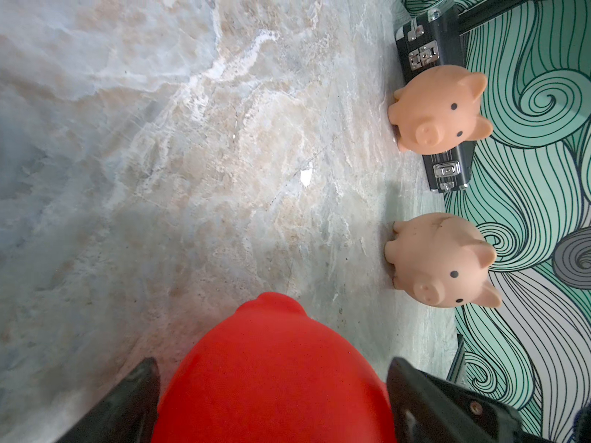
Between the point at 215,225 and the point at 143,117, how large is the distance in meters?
0.065

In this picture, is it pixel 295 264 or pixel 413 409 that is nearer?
pixel 413 409

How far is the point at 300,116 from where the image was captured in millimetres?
220

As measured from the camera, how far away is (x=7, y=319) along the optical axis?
78 millimetres

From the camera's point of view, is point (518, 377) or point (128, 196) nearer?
point (128, 196)

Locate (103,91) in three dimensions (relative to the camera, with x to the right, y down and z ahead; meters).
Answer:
(-0.088, -0.056, 0.106)

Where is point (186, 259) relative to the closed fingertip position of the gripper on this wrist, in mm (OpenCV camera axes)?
(-50, -33, 37)

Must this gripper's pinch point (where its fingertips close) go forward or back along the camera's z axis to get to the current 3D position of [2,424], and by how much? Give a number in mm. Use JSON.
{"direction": "back", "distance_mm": 19}

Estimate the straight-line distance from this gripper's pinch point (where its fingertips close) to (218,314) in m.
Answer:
0.062

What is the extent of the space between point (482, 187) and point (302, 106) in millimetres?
646

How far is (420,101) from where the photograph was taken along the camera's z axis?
36.0 centimetres

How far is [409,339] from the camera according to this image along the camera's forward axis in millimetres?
396

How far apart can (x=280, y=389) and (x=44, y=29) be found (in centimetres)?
15.8

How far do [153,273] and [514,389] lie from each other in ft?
2.996

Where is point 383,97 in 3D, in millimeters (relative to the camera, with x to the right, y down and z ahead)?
(125, -167, 377)

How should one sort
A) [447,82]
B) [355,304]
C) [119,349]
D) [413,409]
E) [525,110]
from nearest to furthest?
[413,409] → [119,349] → [355,304] → [447,82] → [525,110]

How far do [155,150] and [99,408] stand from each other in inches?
4.09

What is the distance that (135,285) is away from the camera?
0.111 metres

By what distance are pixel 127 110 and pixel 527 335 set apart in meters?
0.887

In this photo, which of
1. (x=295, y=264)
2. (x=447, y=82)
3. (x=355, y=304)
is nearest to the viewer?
(x=295, y=264)

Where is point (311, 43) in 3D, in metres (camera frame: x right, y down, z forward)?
(0.014, -0.158, 0.241)

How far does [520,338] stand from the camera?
0.660 meters

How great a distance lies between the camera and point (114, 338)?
0.102 m

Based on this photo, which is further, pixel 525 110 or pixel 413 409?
pixel 525 110

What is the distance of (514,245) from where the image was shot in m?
0.653

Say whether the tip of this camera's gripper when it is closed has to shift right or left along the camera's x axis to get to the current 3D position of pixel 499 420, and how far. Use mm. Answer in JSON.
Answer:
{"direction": "right", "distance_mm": 125}

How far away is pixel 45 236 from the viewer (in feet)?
0.287
